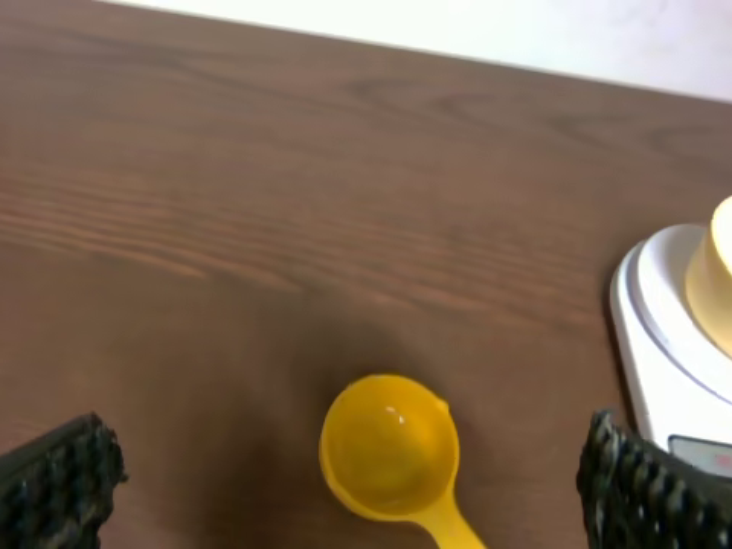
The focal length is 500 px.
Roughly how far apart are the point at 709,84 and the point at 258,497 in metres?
0.598

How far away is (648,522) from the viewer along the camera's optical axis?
80 mm

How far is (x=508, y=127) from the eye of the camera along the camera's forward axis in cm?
45.8

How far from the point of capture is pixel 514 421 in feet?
0.893

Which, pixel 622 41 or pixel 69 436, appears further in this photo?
pixel 622 41

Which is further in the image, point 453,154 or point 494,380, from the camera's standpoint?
point 453,154

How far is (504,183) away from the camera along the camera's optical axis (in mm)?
404

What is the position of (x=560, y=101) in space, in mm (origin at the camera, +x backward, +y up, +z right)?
(-499, 173, 195)

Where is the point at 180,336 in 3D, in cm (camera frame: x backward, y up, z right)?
(-27.9, -3.5, -10.5)

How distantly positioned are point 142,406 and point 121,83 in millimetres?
313

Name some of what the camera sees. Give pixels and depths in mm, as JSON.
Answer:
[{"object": "yellow scoop", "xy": [389, 447], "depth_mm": 247}]

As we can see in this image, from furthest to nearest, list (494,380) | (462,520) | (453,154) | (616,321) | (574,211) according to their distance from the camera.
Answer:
(453,154) → (574,211) → (616,321) → (494,380) → (462,520)

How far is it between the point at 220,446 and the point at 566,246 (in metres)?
0.272

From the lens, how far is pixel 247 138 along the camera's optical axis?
0.401 metres

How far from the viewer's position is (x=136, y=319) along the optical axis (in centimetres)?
28.2

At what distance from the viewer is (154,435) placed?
24.3 cm

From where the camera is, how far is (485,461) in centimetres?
25.6

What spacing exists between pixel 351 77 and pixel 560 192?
0.742 ft
